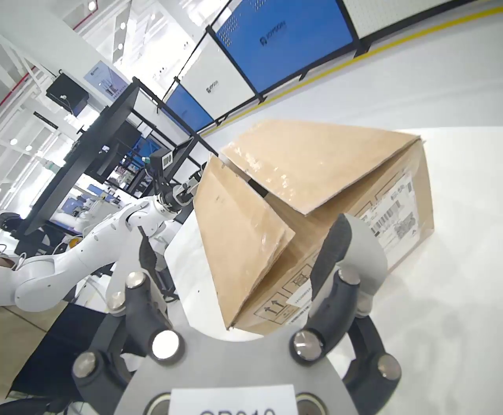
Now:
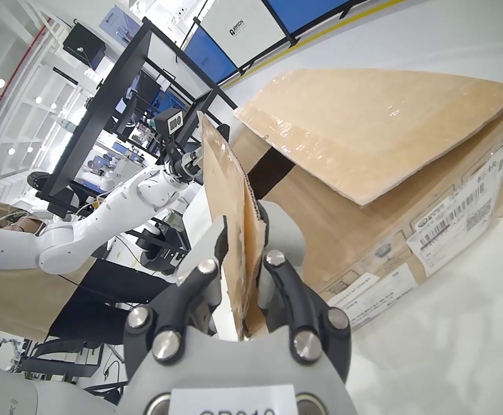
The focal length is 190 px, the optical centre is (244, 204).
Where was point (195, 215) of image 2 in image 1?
[178, 248]
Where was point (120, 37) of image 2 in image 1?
[103, 89]
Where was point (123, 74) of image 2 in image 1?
[111, 122]
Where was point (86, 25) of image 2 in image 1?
[71, 76]
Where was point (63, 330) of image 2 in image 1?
[28, 385]
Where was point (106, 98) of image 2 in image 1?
[94, 142]
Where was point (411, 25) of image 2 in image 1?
[356, 84]
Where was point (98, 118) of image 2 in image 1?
[83, 160]
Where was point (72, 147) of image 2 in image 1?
[54, 187]
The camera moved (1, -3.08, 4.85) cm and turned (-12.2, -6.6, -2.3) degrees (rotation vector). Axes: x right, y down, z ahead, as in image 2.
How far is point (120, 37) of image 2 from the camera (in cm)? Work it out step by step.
Match in image 1: (103, 89)
Lens distortion: too large to triangulate
Depth ≈ 260.2 cm
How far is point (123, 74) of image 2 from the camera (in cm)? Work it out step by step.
Match in image 1: (111, 122)
Lens distortion: too large to triangulate
Depth ≈ 72.2 cm
